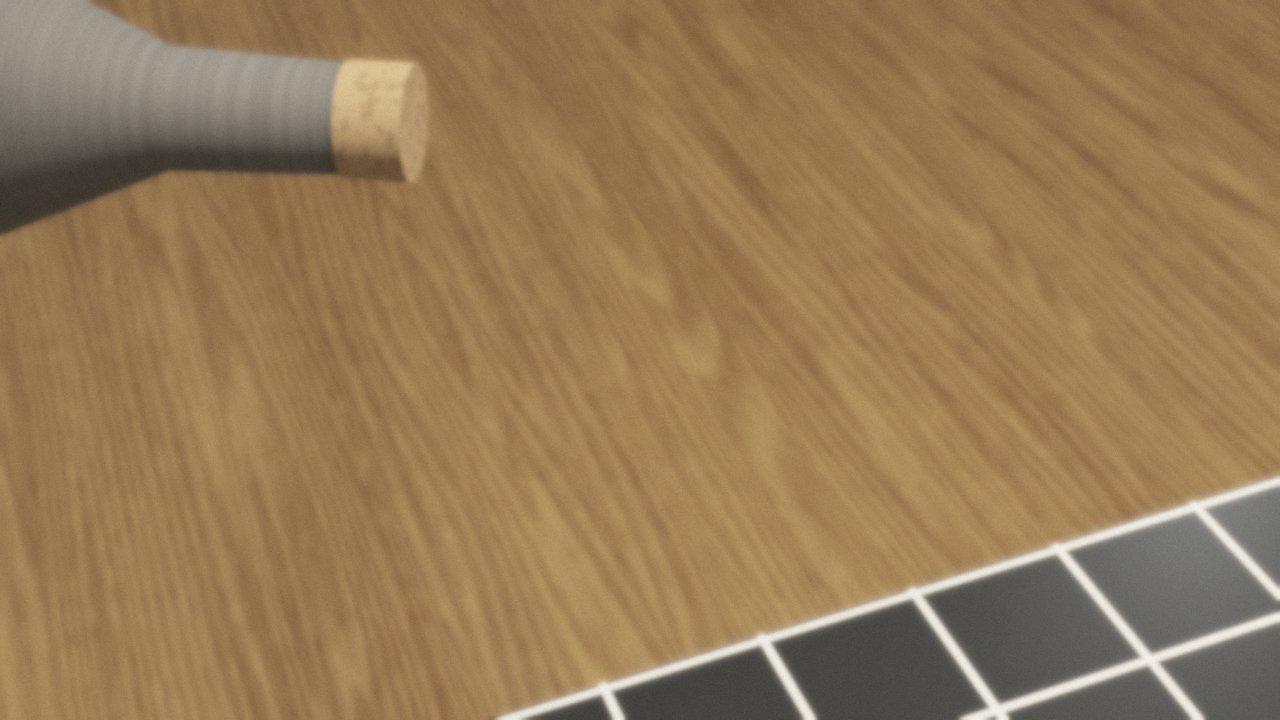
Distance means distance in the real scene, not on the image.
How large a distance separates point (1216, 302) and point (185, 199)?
141.0 centimetres

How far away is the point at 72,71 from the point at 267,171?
52 mm

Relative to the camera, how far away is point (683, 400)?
213.6 cm

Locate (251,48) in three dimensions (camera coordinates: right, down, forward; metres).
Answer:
(-0.629, -0.504, 2.891)

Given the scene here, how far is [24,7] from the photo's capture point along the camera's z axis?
43.8 cm

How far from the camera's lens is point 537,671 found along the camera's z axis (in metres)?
1.801

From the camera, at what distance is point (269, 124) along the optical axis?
0.438 m

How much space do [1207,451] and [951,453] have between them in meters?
0.289

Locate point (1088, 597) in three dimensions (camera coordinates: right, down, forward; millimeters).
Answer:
(153, 81, 609)

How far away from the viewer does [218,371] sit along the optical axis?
2.213m

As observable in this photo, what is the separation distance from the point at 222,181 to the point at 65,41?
7.177 feet

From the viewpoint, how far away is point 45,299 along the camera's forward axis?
2349 millimetres

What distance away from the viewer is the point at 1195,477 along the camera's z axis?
199.7 cm

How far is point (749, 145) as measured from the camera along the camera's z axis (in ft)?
8.521

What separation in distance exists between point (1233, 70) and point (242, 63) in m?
2.518

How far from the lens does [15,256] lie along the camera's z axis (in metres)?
2.433

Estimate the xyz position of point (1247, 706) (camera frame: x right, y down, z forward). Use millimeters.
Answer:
(194, 110, 569)

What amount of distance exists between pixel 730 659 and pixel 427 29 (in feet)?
8.025
